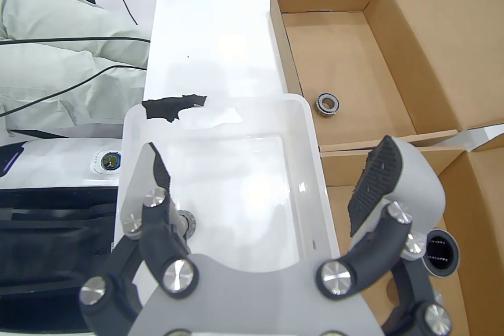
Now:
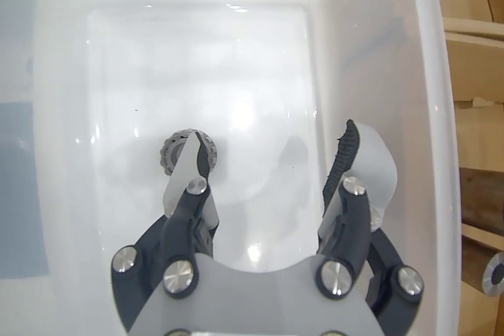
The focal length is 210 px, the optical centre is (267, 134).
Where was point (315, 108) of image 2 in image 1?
[289, 190]
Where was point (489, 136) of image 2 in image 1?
hidden
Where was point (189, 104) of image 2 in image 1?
[217, 192]
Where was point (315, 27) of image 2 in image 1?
[286, 144]
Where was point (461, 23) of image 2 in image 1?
[351, 143]
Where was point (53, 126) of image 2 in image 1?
hidden
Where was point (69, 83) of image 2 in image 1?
hidden
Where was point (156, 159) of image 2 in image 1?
[198, 225]
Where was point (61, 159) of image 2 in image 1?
hidden
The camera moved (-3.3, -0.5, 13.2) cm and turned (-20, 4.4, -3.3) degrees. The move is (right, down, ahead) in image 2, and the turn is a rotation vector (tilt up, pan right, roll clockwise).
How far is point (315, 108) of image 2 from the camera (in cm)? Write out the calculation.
Match in image 1: (289, 190)
Lens distortion: small
Without the rotation = (289, 190) rotated by (20, -4.4, 3.3) degrees = (271, 116)
Parallax in x = 271 - 315 = -44 px
Pixels from centre = 271 - 267 = 4 px
Depth = (focal length * move right - pixels from centre * move ahead) / parallax = (210 * (-3.3) - 4 * 13.2) / (-44) = (-693 - 52.8) / (-44) = -745.8 / (-44) = 16.9 cm
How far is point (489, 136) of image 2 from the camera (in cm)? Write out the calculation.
Match in image 1: hidden, so can't triangulate
Depth by eye: about 19.8 cm
